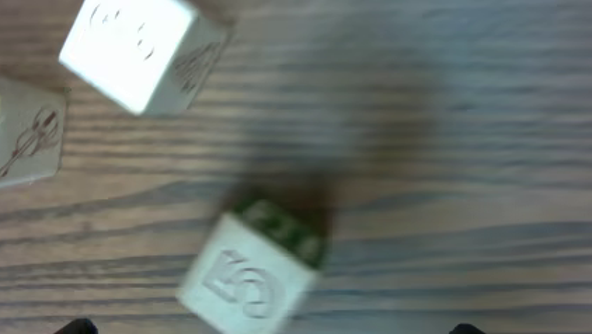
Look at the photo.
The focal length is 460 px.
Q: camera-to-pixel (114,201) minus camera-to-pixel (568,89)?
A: By about 31 mm.
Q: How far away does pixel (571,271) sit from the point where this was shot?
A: Its depth is about 134 mm.
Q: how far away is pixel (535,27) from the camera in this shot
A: Around 128 mm.
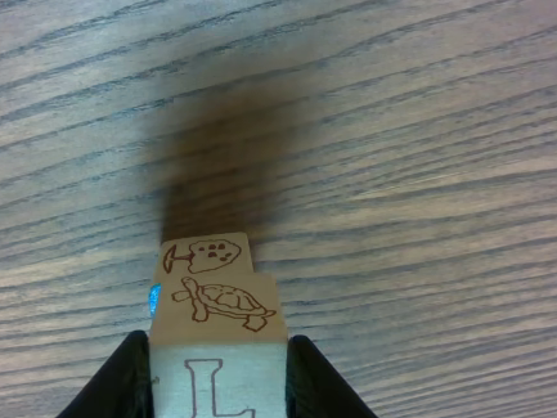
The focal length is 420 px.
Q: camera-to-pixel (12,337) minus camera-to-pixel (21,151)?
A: By about 21 mm.
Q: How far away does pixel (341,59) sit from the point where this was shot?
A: Its depth is about 131 mm.
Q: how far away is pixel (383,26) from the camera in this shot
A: Around 129 mm.
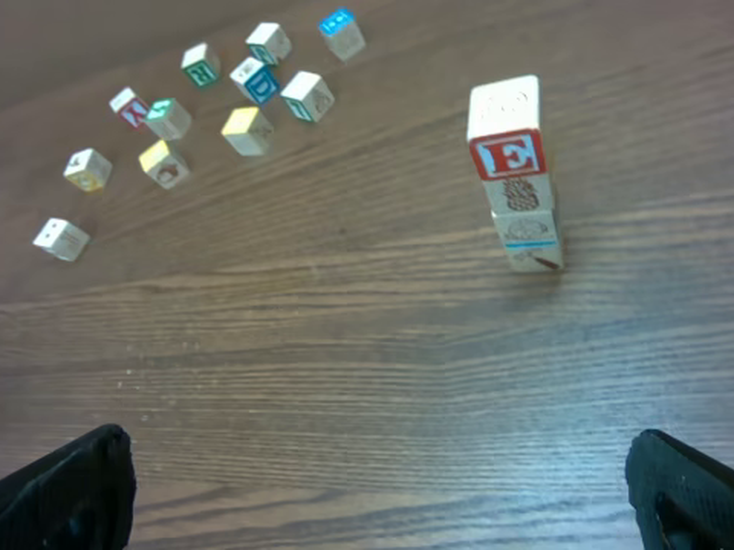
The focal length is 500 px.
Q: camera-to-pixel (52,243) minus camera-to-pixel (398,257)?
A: By about 142 mm.
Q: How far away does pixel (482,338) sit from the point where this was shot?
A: Its depth is about 286 mm.
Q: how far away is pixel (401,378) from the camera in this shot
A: Around 296 mm.
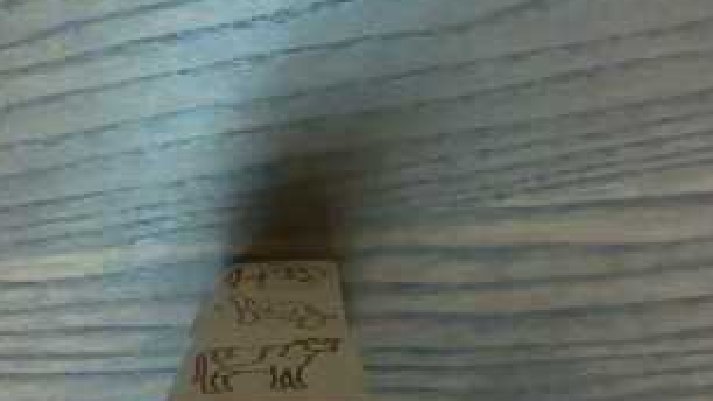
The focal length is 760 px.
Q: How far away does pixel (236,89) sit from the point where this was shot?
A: Its depth is about 191 mm.
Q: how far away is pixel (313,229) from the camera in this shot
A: Around 198 mm.
